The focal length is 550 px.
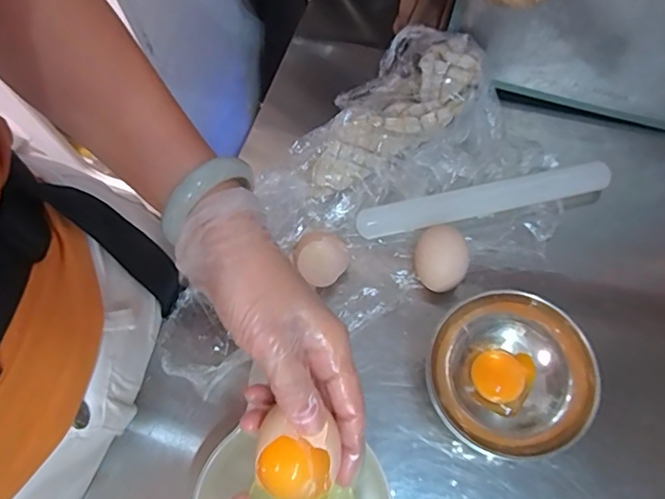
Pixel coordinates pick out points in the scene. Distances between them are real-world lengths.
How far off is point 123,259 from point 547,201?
349 mm

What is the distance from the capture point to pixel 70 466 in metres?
0.354

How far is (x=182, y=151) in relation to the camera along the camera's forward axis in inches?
11.62

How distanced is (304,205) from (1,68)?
0.795 ft

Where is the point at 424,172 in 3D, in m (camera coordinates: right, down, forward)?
(0.081, -0.068, 0.486)

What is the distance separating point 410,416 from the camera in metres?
0.433

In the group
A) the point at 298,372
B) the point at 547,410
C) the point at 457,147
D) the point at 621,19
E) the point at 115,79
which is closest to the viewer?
the point at 298,372

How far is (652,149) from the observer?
0.534 m

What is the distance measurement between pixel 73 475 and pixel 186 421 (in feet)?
0.336

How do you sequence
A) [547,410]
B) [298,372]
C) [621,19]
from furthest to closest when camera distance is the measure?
[621,19] → [547,410] → [298,372]

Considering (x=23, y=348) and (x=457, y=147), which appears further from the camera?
(x=457, y=147)

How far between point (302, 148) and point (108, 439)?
0.885 ft

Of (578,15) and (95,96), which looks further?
(578,15)

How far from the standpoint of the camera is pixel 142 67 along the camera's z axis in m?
0.308

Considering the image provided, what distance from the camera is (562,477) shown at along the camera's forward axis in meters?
0.417

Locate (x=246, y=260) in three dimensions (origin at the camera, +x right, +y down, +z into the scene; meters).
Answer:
(-0.043, 0.006, 0.279)

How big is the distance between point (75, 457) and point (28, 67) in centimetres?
23.8

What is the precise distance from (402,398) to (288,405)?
0.621ft

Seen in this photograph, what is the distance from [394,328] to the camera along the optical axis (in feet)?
1.504

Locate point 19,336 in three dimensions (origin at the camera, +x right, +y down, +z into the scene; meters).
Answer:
(-0.166, 0.046, 0.291)

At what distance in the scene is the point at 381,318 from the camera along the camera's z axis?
46.0 centimetres

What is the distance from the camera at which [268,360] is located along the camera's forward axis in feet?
0.874

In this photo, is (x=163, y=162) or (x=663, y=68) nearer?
(x=163, y=162)
